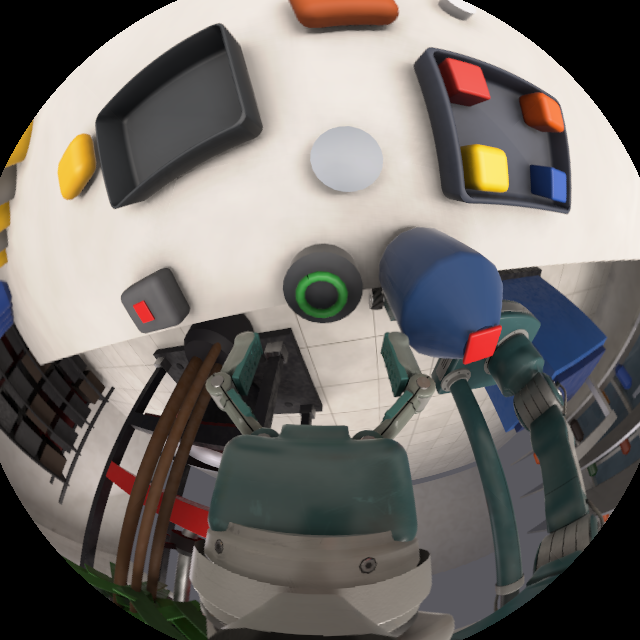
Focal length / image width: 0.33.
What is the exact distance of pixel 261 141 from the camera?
124mm

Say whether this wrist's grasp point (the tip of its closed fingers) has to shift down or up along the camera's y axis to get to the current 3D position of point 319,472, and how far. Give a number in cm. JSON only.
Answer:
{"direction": "down", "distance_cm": 2.7}

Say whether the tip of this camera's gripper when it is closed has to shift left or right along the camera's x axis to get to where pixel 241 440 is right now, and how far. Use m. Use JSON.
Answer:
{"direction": "left", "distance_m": 0.024}

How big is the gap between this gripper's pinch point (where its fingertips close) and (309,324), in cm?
129.9

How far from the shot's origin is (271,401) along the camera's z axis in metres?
1.082

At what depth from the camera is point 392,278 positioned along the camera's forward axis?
0.135m

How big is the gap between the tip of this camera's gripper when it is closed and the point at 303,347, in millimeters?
1439

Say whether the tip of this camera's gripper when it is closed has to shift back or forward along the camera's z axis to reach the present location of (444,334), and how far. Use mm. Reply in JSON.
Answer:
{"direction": "back", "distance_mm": 21}

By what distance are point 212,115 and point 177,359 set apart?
1.997 meters

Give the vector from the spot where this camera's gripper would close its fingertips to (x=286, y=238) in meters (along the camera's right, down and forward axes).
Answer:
(-0.030, -0.084, 0.056)

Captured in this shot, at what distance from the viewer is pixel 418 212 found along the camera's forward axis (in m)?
0.155

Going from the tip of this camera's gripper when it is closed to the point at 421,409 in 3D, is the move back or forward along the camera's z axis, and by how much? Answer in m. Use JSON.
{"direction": "back", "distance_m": 0.035}

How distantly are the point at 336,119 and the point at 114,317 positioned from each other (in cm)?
40.9

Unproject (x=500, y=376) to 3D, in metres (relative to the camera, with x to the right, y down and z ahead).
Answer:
(0.435, 0.136, 0.365)

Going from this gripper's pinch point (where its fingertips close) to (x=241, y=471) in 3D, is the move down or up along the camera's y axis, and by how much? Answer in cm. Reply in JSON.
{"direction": "down", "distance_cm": 2.9}

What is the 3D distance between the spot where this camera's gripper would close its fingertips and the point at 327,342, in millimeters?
1394

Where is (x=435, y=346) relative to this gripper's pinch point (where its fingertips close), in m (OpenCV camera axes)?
(0.066, 0.003, -0.011)

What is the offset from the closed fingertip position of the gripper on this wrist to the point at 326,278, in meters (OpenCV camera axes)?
(0.004, -0.044, 0.041)

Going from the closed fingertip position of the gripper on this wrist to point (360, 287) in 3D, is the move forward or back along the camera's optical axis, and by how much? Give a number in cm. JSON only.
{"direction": "forward", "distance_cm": 5.3}

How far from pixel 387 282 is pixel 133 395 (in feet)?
13.591
